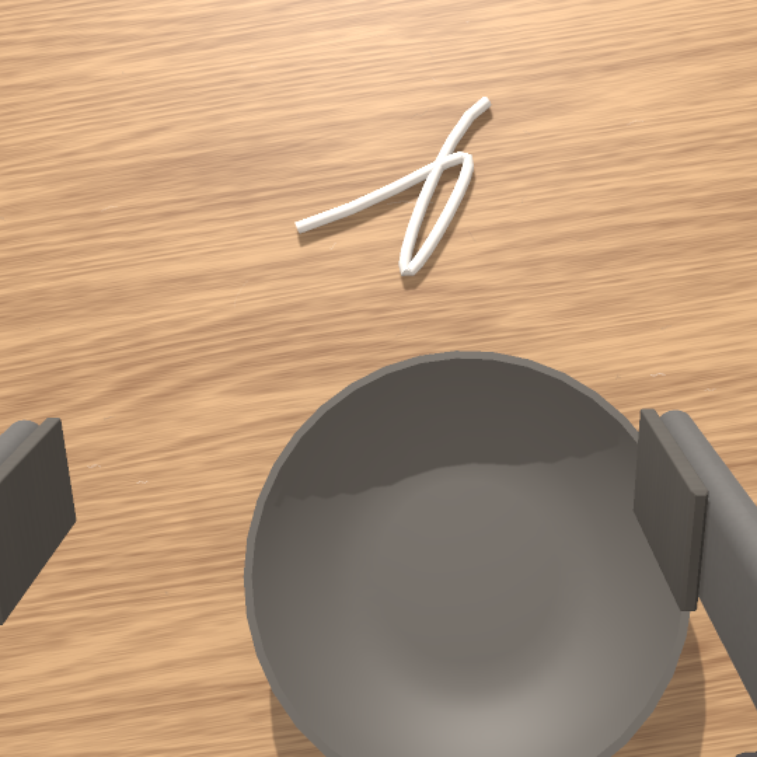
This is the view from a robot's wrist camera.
The surface at (583, 674) is located 230 mm from the end effector's fingertips.
To be in line with the bowl at (460, 568), the fingertips should slide 26 mm right.
The forward distance from the fingertips along the approach axis to the bowl at (460, 568) is 183 mm.
Compared with the fingertips, the surface at (67, 52) sits off to the side by 148 mm left.
The side-to-side move that centers the gripper on the surface at (460, 328) is 28 mm right.
The remaining forward travel before the fingers are even with the surface at (67, 52) is 324 mm.
For the fingertips to be even with the surface at (460, 328), the arm must advance 240 mm.
